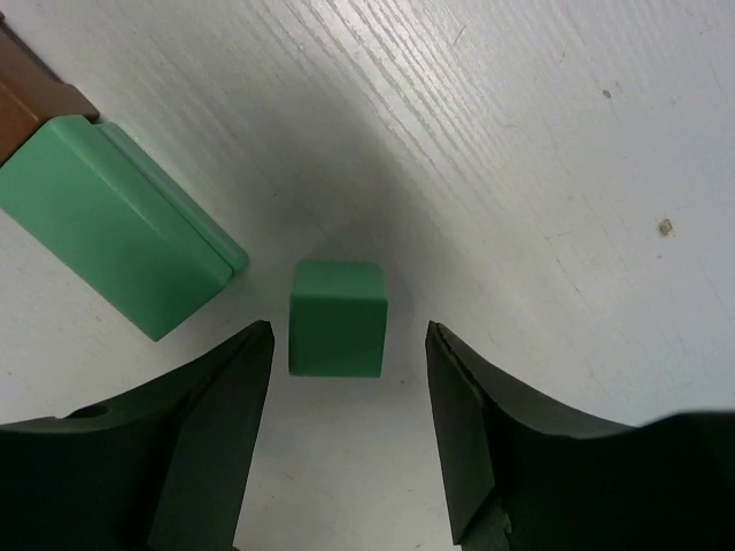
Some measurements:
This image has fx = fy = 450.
**Question:** Which horizontal direction in the frame should the gripper slide to line up with the brown block near 35,96?
**Answer:** Left

**Question:** In the photo, compared with the brown block near 35,96, is the long green block near 83,198 down or up?
**Answer:** Down

**Question:** Answer down or up: on screen, which way is the long green block near 83,198 from the small green cube near 338,321?
**Answer:** Up

**Question:** Is the gripper to the right or left of the long green block near 83,198 in the image?
**Answer:** Right

**Question:** in the frame, does the brown block near 35,96 sit left or right of the small green cube near 338,321?
**Answer:** Left

